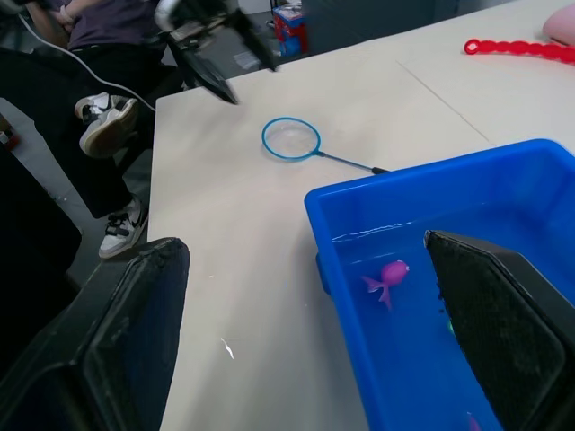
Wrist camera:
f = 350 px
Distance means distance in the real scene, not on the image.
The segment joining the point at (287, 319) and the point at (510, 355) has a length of 0.232 metres.
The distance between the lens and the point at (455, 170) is 0.269 metres.
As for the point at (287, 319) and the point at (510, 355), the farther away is the point at (287, 319).
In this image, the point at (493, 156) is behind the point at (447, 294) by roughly 0.178 metres.
